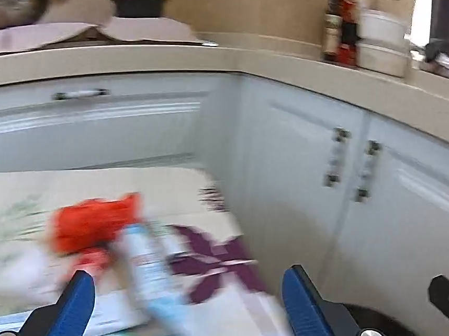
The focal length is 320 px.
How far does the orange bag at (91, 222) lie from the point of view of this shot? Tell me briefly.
Somewhere near 28.9 cm.
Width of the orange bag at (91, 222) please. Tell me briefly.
Something like 4.3 cm.
